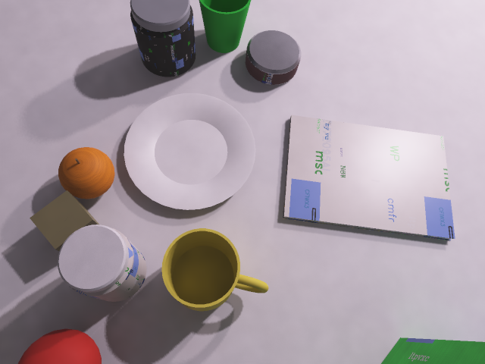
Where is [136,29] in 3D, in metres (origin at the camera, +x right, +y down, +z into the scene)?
(-0.142, -0.205, 0.486)

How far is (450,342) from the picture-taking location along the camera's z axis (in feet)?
1.139

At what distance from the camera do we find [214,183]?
49.3 cm

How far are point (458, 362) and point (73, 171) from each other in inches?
17.31

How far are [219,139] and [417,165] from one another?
0.955 ft

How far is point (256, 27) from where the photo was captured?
2.015 feet

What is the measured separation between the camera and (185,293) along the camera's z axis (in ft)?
1.448

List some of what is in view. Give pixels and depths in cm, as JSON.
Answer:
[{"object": "plate", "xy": [189, 151], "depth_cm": 51.3}, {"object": "jar", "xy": [164, 35], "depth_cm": 48.0}]

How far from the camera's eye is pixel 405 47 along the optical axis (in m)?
0.623

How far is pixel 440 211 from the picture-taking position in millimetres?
501

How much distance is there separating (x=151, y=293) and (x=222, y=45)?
382mm

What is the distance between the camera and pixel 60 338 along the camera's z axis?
362 millimetres

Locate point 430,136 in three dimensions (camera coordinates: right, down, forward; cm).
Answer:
(28.4, -6.9, 54.6)

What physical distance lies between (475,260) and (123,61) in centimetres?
58.7

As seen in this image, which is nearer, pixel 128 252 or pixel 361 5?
pixel 128 252

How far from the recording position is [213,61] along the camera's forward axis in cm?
58.0

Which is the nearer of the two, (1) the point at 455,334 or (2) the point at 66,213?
(2) the point at 66,213

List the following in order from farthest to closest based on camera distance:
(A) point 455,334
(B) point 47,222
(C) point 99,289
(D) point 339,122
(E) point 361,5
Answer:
(E) point 361,5, (D) point 339,122, (A) point 455,334, (B) point 47,222, (C) point 99,289
